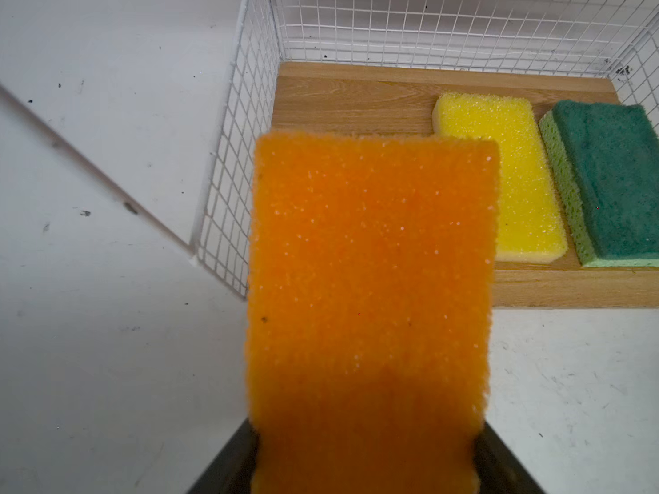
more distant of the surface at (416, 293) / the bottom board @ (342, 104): The bottom board @ (342, 104)
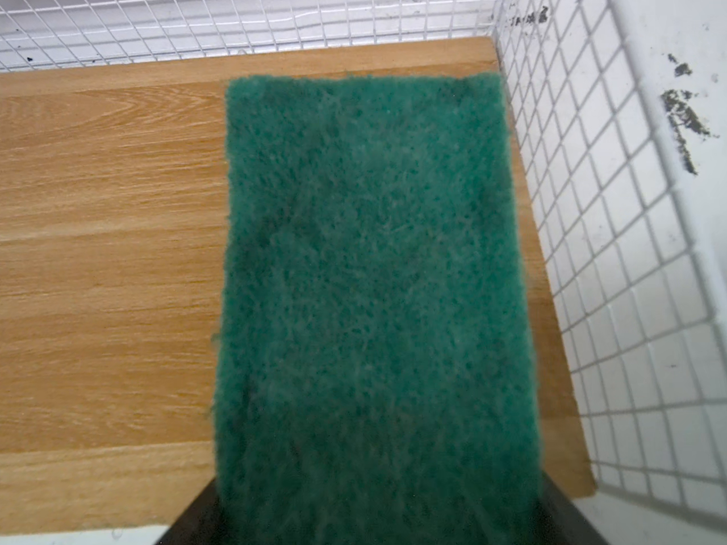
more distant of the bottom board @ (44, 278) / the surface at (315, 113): The bottom board @ (44, 278)
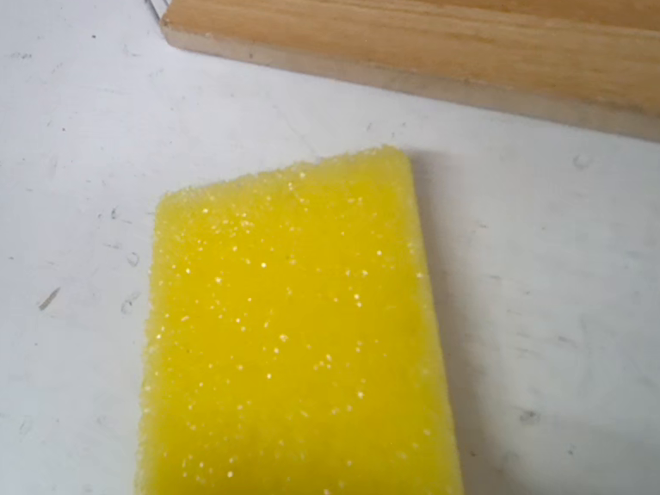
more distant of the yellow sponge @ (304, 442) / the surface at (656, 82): The surface at (656, 82)
